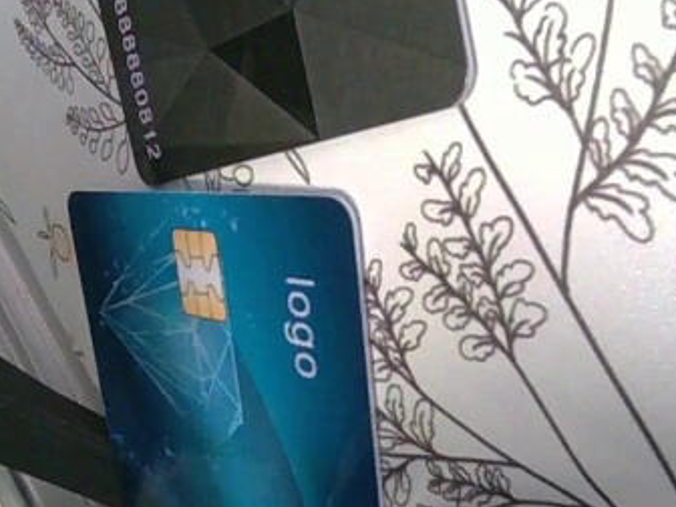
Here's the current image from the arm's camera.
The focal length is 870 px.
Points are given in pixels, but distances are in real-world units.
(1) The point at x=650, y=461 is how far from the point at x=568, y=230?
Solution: 0.019 metres
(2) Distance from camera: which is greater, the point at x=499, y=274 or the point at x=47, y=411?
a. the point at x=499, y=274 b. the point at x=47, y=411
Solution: b. the point at x=47, y=411
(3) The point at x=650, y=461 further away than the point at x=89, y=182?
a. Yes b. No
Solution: b. No
